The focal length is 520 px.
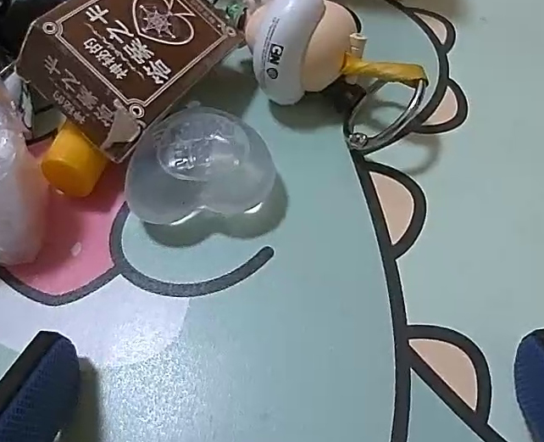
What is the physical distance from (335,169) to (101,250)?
6.7 centimetres

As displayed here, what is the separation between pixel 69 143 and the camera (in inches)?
5.14

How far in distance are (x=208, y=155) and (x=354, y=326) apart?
5.6cm

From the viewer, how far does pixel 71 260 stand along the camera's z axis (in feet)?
0.430

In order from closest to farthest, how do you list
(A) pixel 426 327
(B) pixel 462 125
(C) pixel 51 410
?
(C) pixel 51 410 < (A) pixel 426 327 < (B) pixel 462 125

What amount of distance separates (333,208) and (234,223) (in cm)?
2.6

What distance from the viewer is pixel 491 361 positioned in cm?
11.2

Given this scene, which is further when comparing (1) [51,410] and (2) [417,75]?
(2) [417,75]

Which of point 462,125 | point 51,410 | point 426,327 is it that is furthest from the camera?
point 462,125

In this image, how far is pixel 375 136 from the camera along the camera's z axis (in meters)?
0.149

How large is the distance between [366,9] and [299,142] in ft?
0.234

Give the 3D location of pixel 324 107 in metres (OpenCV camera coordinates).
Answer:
(0.016, -0.035, 0.157)

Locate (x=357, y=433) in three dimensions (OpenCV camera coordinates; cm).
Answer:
(1.8, 4.6, 10.5)

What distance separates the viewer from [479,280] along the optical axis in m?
0.123

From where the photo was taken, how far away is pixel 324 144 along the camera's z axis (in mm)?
149

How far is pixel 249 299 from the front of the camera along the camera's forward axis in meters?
0.124

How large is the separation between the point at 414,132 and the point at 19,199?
4.38 inches

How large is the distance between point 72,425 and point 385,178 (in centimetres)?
10.2

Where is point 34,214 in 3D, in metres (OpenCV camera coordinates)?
(-0.060, -0.001, 0.123)

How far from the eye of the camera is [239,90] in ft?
0.532

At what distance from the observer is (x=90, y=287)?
0.127 m

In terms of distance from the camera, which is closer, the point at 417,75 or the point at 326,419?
the point at 326,419

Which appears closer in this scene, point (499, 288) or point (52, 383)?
point (52, 383)
